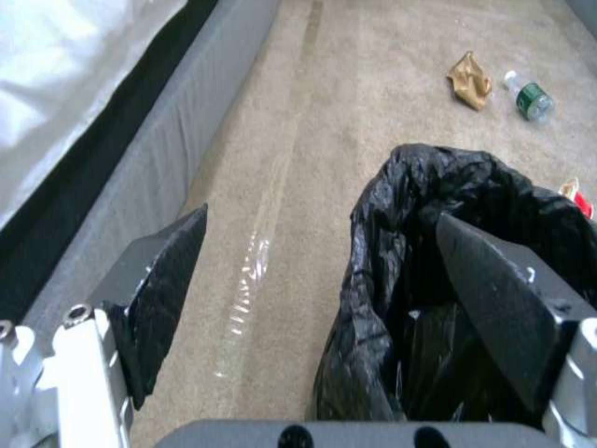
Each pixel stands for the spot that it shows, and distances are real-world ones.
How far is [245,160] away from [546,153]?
2.510 feet

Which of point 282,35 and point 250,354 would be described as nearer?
point 250,354

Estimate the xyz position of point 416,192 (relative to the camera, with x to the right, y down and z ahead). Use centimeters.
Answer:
(11.2, -2.2, 28.8)

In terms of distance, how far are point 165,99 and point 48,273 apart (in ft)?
0.847

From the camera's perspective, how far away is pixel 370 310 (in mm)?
211

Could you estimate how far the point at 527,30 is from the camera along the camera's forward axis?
1.162 meters

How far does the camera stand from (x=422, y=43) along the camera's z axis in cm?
103.8

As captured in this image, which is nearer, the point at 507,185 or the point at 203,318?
the point at 507,185

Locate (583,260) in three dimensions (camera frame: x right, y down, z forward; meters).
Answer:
(0.258, 0.026, 0.271)

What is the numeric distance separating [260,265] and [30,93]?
0.393 meters

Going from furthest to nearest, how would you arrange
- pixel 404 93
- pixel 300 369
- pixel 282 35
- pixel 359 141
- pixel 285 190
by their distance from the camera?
pixel 282 35, pixel 404 93, pixel 359 141, pixel 285 190, pixel 300 369

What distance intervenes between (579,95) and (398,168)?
105.7 centimetres

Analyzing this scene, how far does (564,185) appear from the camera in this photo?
2.303 ft

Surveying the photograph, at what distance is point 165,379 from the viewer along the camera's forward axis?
0.444 meters

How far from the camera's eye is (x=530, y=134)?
0.814 meters

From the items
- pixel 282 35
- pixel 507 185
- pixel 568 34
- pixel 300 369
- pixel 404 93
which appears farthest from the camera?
pixel 568 34

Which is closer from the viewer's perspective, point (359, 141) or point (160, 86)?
point (160, 86)

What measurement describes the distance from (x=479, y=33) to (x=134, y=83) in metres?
1.212

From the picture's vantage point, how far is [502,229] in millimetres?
307

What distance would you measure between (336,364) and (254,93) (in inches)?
27.87

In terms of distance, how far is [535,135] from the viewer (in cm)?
81.2

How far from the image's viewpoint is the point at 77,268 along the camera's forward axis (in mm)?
313

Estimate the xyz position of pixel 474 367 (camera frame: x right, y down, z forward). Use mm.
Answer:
(225, 139, 384)
